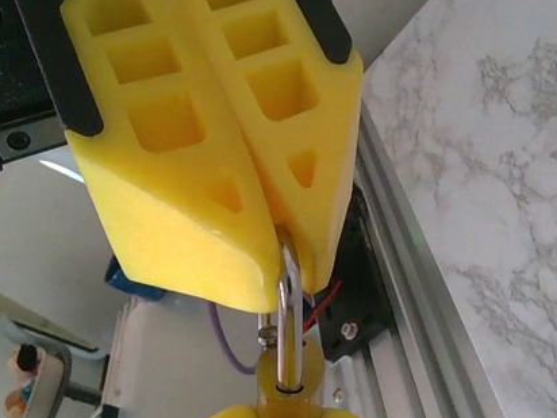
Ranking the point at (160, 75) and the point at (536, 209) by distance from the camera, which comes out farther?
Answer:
the point at (536, 209)
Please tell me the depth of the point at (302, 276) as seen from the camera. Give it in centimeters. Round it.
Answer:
8cm
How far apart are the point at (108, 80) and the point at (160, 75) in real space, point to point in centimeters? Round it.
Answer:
1cm
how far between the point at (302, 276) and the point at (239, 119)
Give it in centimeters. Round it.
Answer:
3cm
